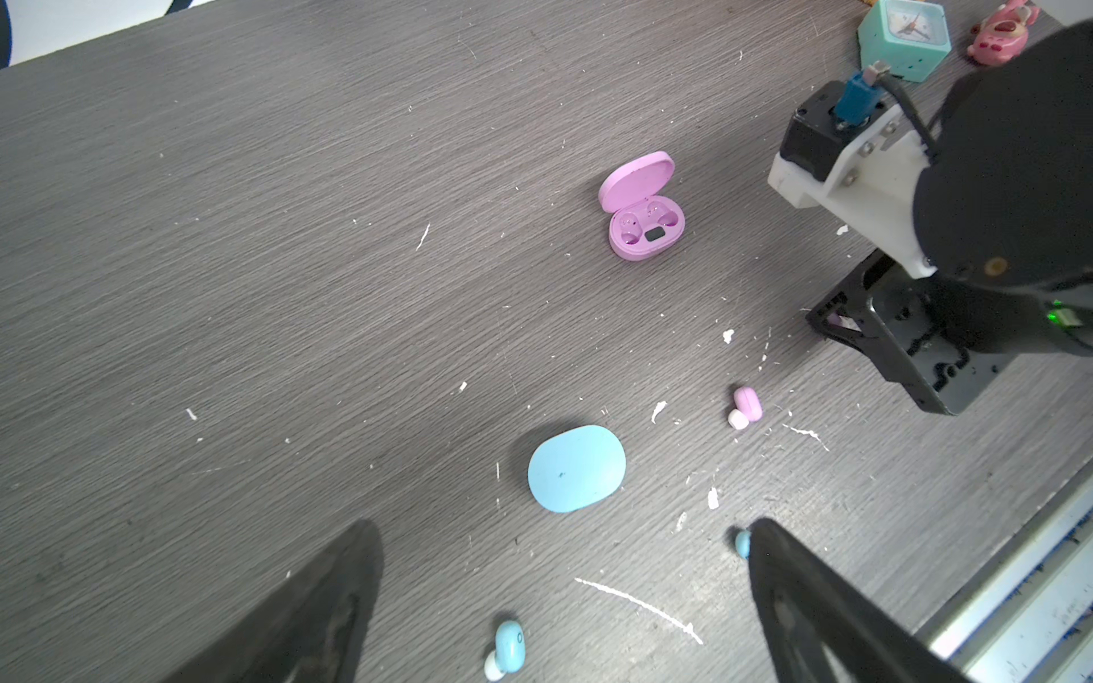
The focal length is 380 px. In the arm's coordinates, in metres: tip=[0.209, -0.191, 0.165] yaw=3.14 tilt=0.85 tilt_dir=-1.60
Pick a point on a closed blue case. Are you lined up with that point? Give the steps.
Closed blue case: at (576, 468)
Spot straight below the gripper: (550, 513)
Gap right in the picture ≈ 0.014 m
Gap up in the picture ≈ 0.023 m
Picture right, in the arm's axes = (cos(yaw), sin(yaw)) = (cos(3.14), sin(3.14)) = (-1.000, 0.002)
Picture up, in the arm's axes = (-sin(yaw), cos(yaw)) = (-0.002, -1.000)
Move = gap right * picture right + gap up * picture up = 0.014 * (-1.000, 0.002) + 0.023 * (-0.002, -1.000) = (-0.014, -0.023) m
Target = tip + move = (0.209, -0.191) + (-0.014, -0.023) = (0.195, -0.214) m
Length of the move = sqrt((-0.014)^2 + (-0.023)^2) = 0.027 m
Lined up (within 0.02 m)? 0.027 >= 0.02, so no
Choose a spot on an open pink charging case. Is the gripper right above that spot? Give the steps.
Open pink charging case: at (645, 219)
Spot straight below the gripper: (550, 513)
Gap right in the picture ≈ 0.070 m
Gap up in the picture ≈ 0.187 m
Picture right, in the arm's axes = (cos(yaw), sin(yaw)) = (cos(3.14), sin(3.14)) = (-1.000, 0.002)
Picture up, in the arm's axes = (-sin(yaw), cos(yaw)) = (-0.002, -1.000)
Move = gap right * picture right + gap up * picture up = 0.070 * (-1.000, 0.002) + 0.187 * (-0.002, -1.000) = (-0.070, -0.187) m
Target = tip + move = (0.209, -0.191) + (-0.070, -0.187) = (0.139, -0.378) m
Length of the move = sqrt((-0.070)^2 + (-0.187)^2) = 0.200 m
Lined up (within 0.02 m)? 0.200 >= 0.02, so no
